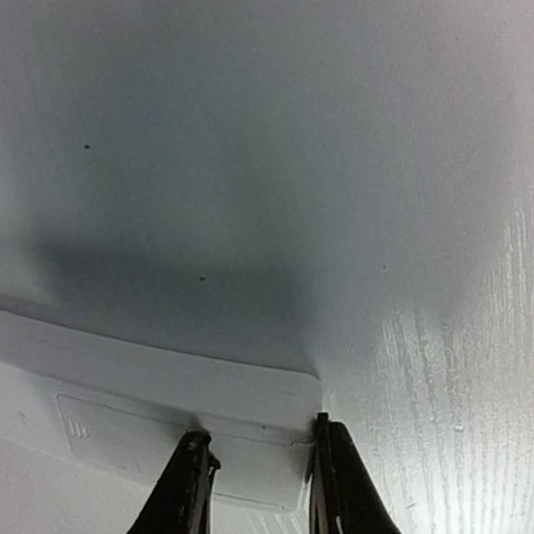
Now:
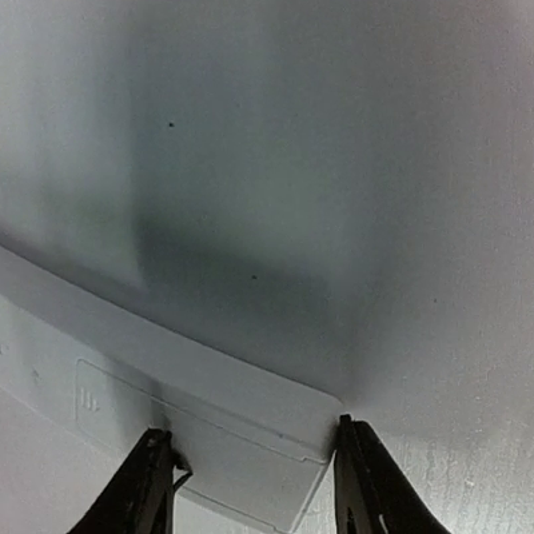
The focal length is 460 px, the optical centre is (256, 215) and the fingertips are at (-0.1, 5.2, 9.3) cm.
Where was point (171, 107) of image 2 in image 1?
[83, 129]
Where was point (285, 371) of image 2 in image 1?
[261, 360]
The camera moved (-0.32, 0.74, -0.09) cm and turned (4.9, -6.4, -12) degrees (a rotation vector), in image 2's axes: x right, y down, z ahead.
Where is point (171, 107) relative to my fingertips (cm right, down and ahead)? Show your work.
In image 1: (83, 129)
Lens distortion: too large to triangulate
Depth ~ 9.7 cm
Right of the camera = (x - centre x) * depth / focal length = (171 - 256) * 9.7 / 460 = -1.8 cm
Down from the camera = (y - centre y) * depth / focal length = (107 - 215) * 9.7 / 460 = -2.3 cm
From the fingertips = (right, down, depth) - fingertips = (-1.8, -2.3, 9.7) - (-0.1, 5.2, 9.3) = (-1.7, -7.5, 0.4) cm
Between the fingers? no
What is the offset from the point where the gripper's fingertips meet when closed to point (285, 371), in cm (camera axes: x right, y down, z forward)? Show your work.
In image 1: (261, 360)
Lens distortion: small
Corrected for the turn = (261, 360) rotated by (-4.9, 6.4, 12) degrees = (278, 408)
Disparity in y = 408 - 371 = 37 px
Pixels from centre = 408 - 215 = 193 px
Depth = (focal length * move down - pixels from centre * move ahead) / disparity = (460 * 0.74 - 193 * (-0.09)) / 37 = (340.4 - (-17.37)) / 37 = 357.77 / 37 = 9.7 cm
Right of the camera = (x - centre x) * depth / focal length = (285 - 256) * 9.7 / 460 = 0.6 cm
Down from the camera = (y - centre y) * depth / focal length = (371 - 215) * 9.7 / 460 = 3.3 cm
From the fingertips = (right, down, depth) - fingertips = (0.6, 3.3, 9.7) - (-0.1, 5.2, 9.3) = (0.7, -1.9, 0.4) cm
Between the fingers? maybe
